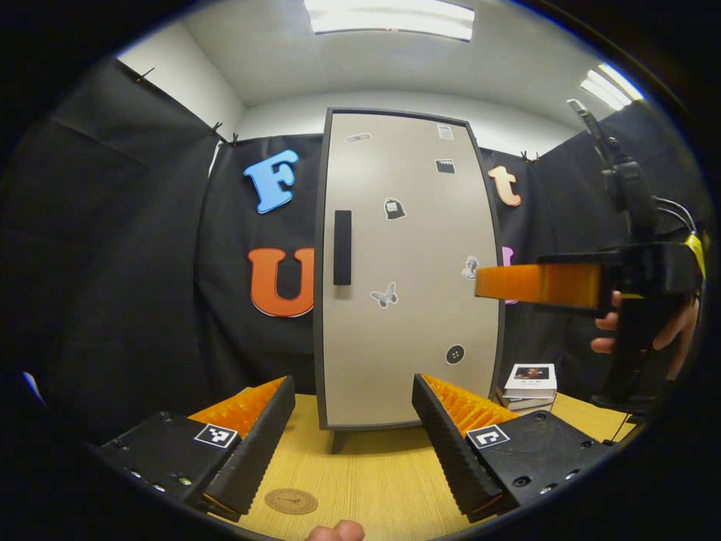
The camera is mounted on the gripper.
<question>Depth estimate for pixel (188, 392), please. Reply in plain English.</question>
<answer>0.672m, roughly.</answer>
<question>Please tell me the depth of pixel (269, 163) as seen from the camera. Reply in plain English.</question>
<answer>Looks like 0.954m.</answer>
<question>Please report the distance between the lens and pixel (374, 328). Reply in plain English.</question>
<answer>Around 0.426m.</answer>
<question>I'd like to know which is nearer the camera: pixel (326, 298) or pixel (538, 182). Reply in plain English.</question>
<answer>Going with pixel (326, 298).</answer>
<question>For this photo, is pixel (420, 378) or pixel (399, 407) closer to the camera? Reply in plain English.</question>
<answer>Pixel (420, 378) is in front.</answer>
